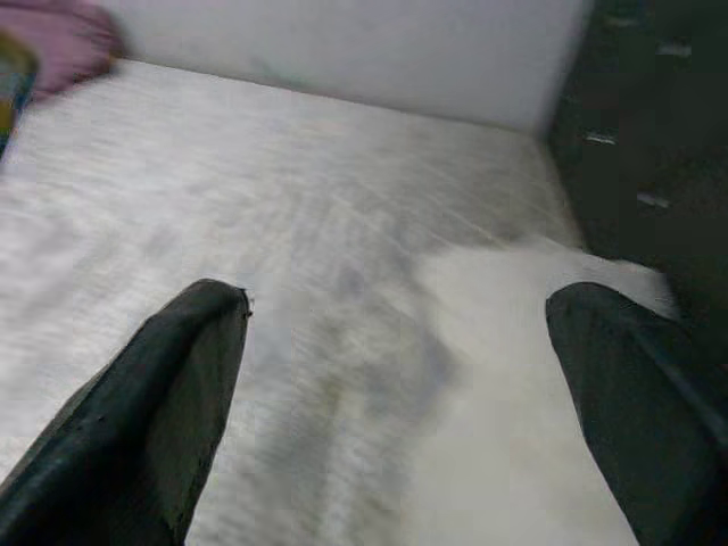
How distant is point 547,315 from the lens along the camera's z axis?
0.362 ft

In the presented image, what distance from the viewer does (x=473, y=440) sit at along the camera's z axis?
14.99 inches

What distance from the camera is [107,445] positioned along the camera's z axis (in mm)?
54

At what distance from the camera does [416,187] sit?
100.5 cm

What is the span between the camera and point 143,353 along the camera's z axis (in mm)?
68

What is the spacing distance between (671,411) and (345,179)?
3.154 ft

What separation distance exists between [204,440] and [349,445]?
480 mm

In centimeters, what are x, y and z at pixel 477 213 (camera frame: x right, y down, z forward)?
(22.6, -11.3, 94.3)

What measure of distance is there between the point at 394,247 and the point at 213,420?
0.75 metres

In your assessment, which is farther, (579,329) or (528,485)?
(528,485)

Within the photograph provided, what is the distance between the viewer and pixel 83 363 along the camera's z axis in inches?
22.33

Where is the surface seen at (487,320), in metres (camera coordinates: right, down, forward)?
(0.127, 0.053, 0.485)

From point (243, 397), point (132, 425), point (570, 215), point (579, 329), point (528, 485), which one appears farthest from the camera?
point (570, 215)

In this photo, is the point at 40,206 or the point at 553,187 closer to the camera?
the point at 40,206

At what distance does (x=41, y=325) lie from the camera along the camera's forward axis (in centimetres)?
60.7

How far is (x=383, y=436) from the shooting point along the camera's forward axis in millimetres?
543

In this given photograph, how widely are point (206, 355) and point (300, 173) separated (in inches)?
37.46

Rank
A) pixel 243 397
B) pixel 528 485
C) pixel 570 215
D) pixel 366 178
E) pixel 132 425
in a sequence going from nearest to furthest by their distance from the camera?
1. pixel 132 425
2. pixel 528 485
3. pixel 243 397
4. pixel 570 215
5. pixel 366 178

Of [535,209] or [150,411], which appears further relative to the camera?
[535,209]

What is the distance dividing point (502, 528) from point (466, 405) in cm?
10.4

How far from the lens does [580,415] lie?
0.09 meters

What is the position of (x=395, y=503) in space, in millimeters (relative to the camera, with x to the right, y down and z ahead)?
(24, 190, 377)

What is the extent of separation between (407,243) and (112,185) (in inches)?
22.68
